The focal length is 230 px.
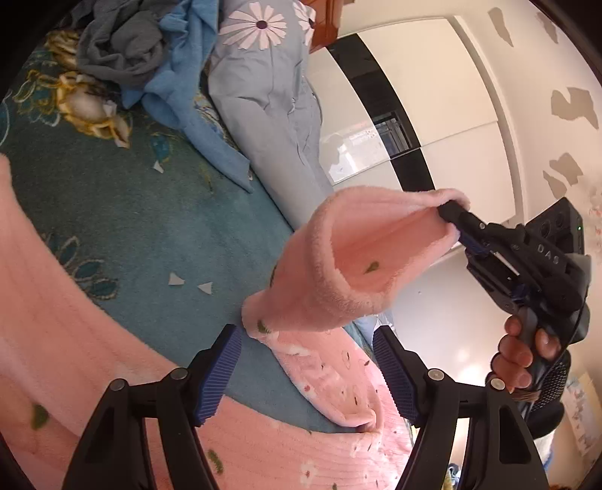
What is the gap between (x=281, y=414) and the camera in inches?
8.37

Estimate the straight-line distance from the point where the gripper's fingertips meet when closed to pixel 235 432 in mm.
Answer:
103

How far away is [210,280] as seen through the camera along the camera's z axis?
0.212 m

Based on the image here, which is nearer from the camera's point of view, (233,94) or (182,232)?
(182,232)

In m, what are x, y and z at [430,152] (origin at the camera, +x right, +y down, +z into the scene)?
(1.038, -0.923, 1.534)

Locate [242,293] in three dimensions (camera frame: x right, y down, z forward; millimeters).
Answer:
(-71, 32, 254)

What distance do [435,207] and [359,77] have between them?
69.88 inches

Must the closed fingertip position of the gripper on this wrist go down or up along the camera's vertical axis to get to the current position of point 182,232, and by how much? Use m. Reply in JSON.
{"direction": "up", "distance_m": 0.066}

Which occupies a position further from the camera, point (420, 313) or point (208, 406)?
point (420, 313)

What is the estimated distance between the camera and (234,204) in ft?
1.061

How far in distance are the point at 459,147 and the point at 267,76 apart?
1.868 m

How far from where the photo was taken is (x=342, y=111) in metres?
1.429

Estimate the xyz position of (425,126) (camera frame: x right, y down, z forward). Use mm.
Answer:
(967, -1112, 1418)

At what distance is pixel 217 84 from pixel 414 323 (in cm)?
335.9

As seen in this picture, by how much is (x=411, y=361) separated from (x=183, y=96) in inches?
10.34

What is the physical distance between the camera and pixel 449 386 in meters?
0.062

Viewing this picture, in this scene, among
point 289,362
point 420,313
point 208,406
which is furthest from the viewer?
point 420,313

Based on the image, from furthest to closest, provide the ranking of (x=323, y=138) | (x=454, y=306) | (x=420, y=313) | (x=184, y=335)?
(x=420, y=313)
(x=454, y=306)
(x=323, y=138)
(x=184, y=335)

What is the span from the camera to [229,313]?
21.7 cm

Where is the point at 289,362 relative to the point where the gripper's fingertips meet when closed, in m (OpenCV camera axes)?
(-0.018, 0.082, 0.129)

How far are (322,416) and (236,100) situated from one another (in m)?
0.580

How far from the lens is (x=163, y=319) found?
0.143 meters

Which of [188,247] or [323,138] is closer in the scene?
[188,247]

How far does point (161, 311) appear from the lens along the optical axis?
14.5cm

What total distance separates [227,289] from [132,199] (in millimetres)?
133

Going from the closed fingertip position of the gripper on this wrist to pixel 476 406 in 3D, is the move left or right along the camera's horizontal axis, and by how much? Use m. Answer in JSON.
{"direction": "right", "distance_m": 0.064}

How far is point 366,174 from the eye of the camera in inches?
66.65
